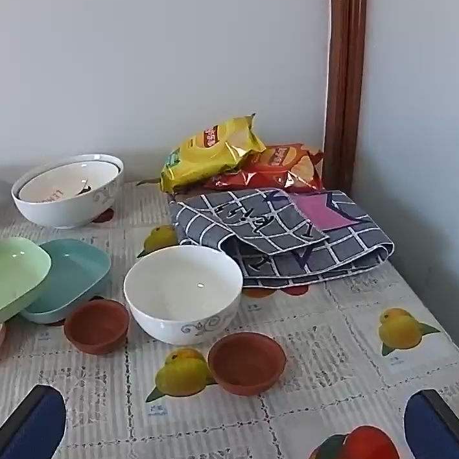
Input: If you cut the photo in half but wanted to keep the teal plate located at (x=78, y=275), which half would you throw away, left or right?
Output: right
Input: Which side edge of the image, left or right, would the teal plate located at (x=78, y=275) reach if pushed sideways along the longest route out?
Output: right
